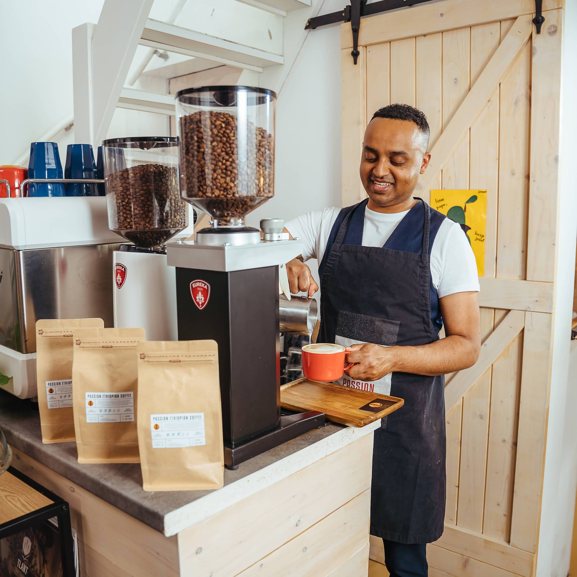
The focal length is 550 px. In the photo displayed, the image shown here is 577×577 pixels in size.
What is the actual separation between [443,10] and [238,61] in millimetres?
951

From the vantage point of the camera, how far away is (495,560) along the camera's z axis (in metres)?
2.20

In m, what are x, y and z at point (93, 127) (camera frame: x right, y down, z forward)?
(-0.81, -0.66, 2.25)

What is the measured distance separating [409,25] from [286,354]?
1372 mm

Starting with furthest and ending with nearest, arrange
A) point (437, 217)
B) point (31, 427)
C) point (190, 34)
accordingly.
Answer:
point (190, 34)
point (437, 217)
point (31, 427)

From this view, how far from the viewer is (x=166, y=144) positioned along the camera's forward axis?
3.78ft

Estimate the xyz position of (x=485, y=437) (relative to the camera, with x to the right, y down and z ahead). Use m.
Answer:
(0.79, 0.60, 2.18)

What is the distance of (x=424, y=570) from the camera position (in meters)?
1.59

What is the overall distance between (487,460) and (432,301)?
2.98 ft

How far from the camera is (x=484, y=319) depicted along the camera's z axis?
2.16 m

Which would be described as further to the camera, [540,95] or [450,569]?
[450,569]

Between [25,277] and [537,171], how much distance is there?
5.55 feet

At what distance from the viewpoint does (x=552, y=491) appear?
7.15ft

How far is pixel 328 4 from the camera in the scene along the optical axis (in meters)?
2.42

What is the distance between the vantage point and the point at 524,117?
77.5 inches

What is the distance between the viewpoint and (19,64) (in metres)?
3.42

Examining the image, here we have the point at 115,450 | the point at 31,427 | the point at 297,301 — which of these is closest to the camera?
the point at 115,450

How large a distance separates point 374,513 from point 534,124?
4.67 feet

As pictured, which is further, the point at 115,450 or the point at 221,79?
the point at 221,79

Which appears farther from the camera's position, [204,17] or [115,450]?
[204,17]

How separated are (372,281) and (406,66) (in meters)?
1.02

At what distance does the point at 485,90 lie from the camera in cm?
203

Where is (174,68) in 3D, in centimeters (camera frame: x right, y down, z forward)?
(-68, -131, 325)
